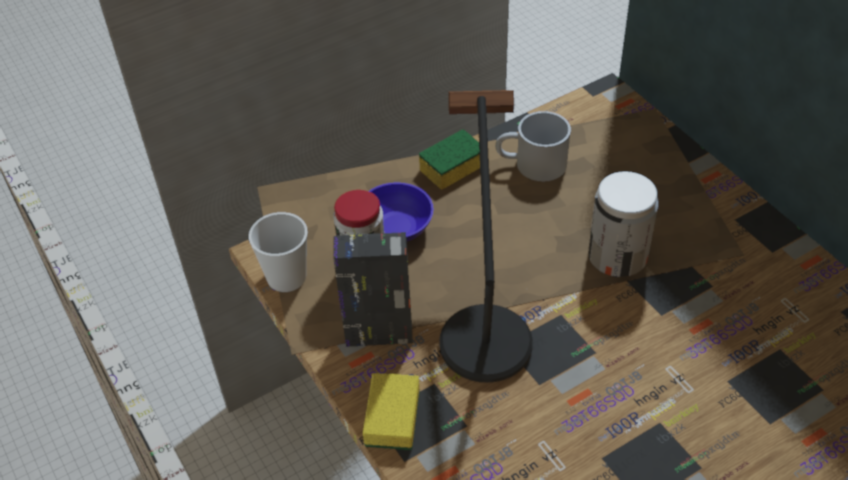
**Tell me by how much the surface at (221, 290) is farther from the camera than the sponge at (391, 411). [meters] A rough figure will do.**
0.8

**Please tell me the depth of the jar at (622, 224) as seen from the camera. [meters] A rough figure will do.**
1.5

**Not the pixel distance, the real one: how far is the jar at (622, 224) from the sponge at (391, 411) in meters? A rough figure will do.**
0.4

